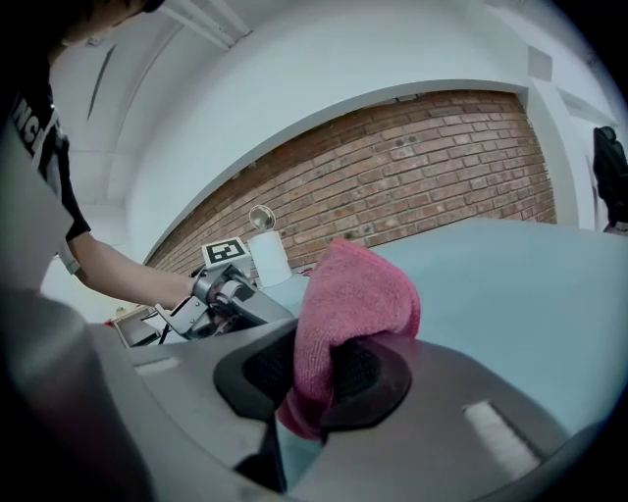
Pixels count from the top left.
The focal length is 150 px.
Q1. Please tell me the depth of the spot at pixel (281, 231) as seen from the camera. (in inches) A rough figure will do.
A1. About 32 inches from the camera.

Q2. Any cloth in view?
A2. yes

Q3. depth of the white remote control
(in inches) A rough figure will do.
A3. I can't see the white remote control here.

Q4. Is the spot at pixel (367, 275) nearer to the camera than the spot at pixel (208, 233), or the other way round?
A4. The spot at pixel (367, 275) is nearer the lens.

